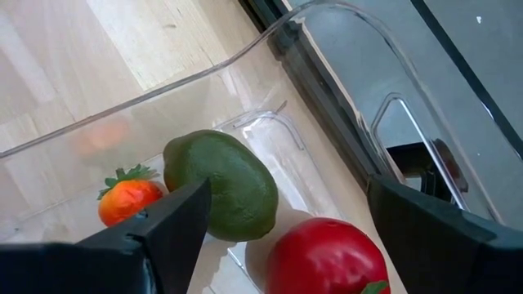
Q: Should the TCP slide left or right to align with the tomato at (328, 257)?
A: right
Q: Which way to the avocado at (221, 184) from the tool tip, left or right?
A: left
